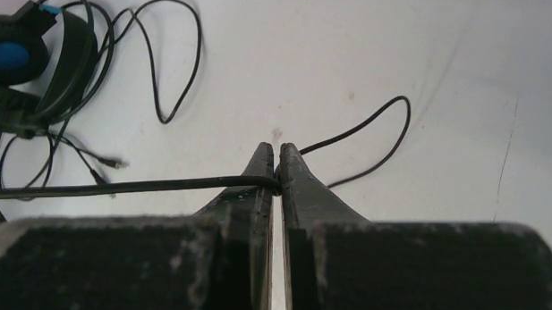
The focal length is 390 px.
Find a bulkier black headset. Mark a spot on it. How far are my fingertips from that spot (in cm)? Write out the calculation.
Where the fingertips would meet: pixel (276, 152), depth: about 14.9 cm
Bulkier black headset: pixel (0, 52), depth: about 50.6 cm
Ahead = object depth - fingertip depth = 50.6 - 14.9 = 35.7 cm
Right of the fingertips: about -36.9 cm
Down from the fingertips: about -8.9 cm
Total distance = sqrt(ahead^2 + right^2 + down^2) = sqrt(35.7^2 + (-36.9)^2 + (-8.9)^2) = 52.1 cm
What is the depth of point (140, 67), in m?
0.443
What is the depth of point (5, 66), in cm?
52.2
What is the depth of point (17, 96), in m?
0.464
